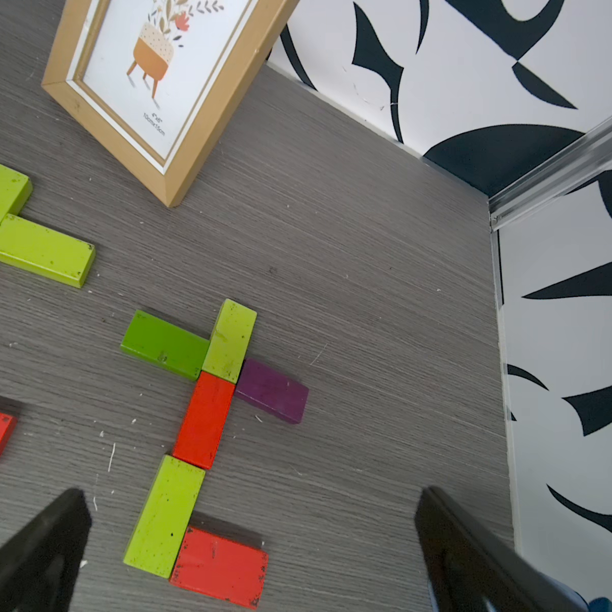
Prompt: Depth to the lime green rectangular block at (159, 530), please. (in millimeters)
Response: 214 mm

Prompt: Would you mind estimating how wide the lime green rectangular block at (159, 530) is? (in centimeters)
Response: 3.0 cm

